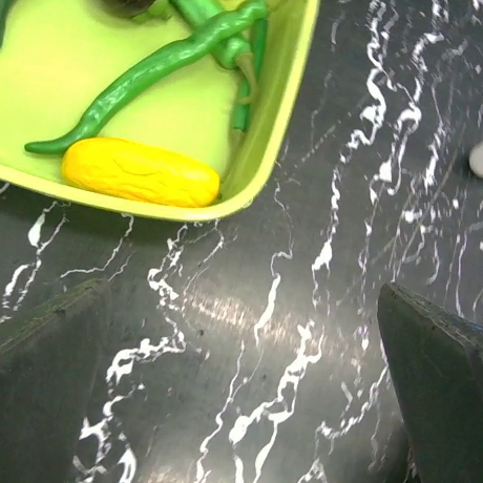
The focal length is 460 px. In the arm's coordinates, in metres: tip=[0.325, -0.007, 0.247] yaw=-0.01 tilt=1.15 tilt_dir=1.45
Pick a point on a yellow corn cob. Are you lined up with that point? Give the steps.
Yellow corn cob: pixel (141, 174)
Spot straight below the gripper: (177, 330)
Error right in the image ≈ -0.036 m
Error up in the image ≈ 0.111 m
Image right, in the arm's axes = (cos(yaw), sin(yaw)) = (cos(-0.01), sin(-0.01)) = (1.000, -0.010)
Image up, in the arm's axes = (-sin(yaw), cos(yaw)) = (0.010, 1.000)
Move = error right · image right + error up · image up = -0.036 · (1.000, -0.010) + 0.111 · (0.010, 1.000) = (-0.035, 0.111) m
Target = tip + move = (0.325, -0.007) + (-0.035, 0.111) = (0.290, 0.104) m
Distance to move = √((-0.035)² + 0.111²) = 0.116 m
Lined up (within 0.02 m)? 0.116 ≥ 0.02, so no
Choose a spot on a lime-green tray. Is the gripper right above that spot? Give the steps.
Lime-green tray: pixel (275, 140)
Spot straight below the gripper: (177, 330)
Error right in the image ≈ 0.058 m
Error up in the image ≈ 0.134 m
Image right, in the arm's axes = (cos(yaw), sin(yaw)) = (cos(-0.01), sin(-0.01)) = (1.000, -0.010)
Image up, in the arm's axes = (-sin(yaw), cos(yaw)) = (0.010, 1.000)
Move = error right · image right + error up · image up = 0.058 · (1.000, -0.010) + 0.134 · (0.010, 1.000) = (0.059, 0.133) m
Target = tip + move = (0.325, -0.007) + (0.059, 0.133) = (0.384, 0.126) m
Distance to move = √(0.059² + 0.133²) = 0.145 m
Lined up (within 0.02 m)? 0.145 ≥ 0.02, so no
